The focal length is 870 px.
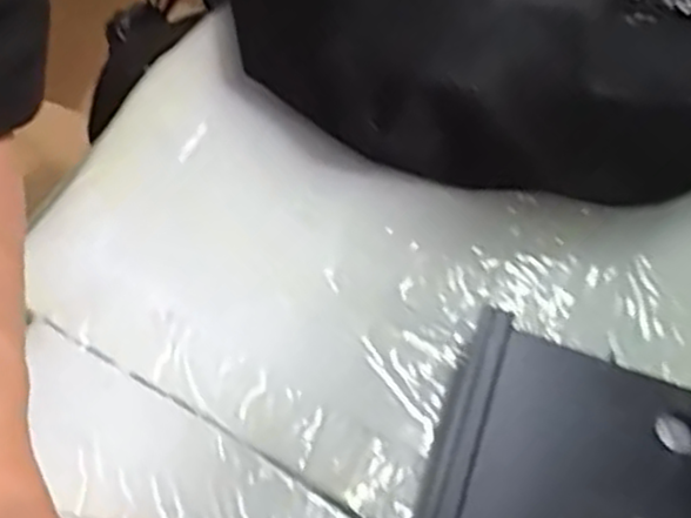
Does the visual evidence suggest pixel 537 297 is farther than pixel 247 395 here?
Yes

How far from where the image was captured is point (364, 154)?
17.40 inches

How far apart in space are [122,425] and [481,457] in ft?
0.501

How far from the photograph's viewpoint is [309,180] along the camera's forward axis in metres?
0.436

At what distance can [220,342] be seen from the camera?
1.237 ft

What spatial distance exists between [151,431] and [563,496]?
6.80 inches

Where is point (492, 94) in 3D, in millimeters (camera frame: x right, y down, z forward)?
(62, -70, 411)

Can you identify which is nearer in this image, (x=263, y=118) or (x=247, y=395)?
(x=247, y=395)

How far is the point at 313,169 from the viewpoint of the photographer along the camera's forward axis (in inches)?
17.37

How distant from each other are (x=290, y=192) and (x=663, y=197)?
17.1cm

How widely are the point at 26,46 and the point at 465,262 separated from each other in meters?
0.219

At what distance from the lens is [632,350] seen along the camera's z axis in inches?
16.24

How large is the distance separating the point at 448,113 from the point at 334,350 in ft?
0.383

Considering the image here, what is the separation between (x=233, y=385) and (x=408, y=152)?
142 mm

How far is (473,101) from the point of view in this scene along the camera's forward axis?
16.03 inches

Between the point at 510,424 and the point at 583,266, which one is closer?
the point at 510,424

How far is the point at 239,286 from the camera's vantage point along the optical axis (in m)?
0.397

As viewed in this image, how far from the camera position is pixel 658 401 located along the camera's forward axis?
0.397 metres

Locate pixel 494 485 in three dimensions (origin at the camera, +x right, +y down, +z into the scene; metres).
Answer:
(0.061, 0.096, 0.371)

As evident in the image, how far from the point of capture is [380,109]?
41.1 cm

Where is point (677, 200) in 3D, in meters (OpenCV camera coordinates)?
(0.149, -0.024, 0.441)
